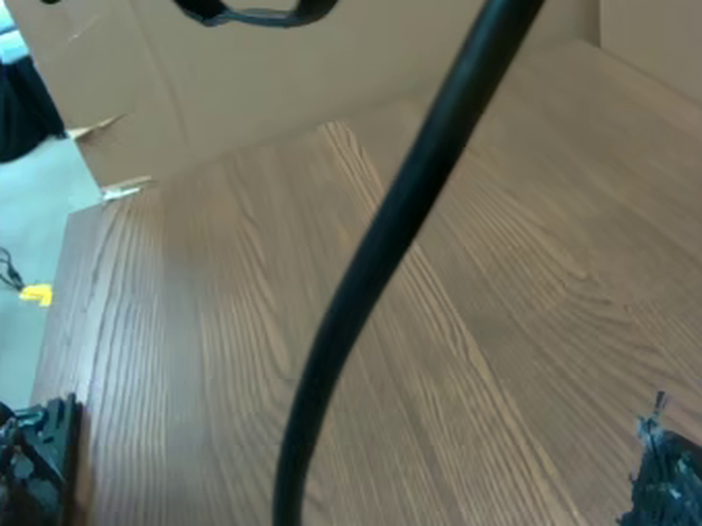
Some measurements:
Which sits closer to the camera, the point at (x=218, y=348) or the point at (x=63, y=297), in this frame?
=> the point at (x=218, y=348)
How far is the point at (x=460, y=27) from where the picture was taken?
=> 0.964 m
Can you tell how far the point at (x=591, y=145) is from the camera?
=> 0.782 m
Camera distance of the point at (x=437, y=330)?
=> 0.615 m
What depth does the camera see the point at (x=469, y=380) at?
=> 0.564 m
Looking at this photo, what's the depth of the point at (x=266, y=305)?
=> 0.697 m
